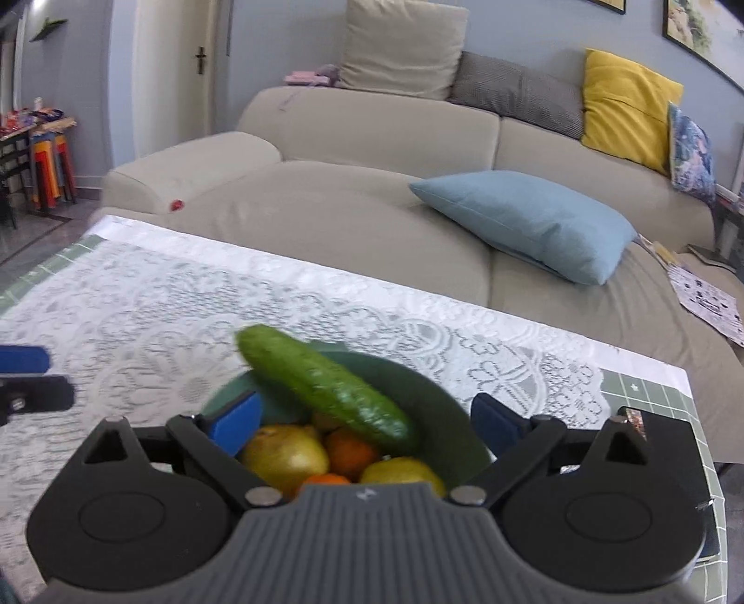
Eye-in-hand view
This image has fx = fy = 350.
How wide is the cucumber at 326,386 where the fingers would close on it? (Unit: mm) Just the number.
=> 35
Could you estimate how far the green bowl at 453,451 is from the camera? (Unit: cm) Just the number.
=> 23.2
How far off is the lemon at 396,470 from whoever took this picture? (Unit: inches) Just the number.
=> 8.5
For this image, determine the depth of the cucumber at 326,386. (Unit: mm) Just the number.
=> 228
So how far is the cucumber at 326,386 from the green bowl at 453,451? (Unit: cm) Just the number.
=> 10.3
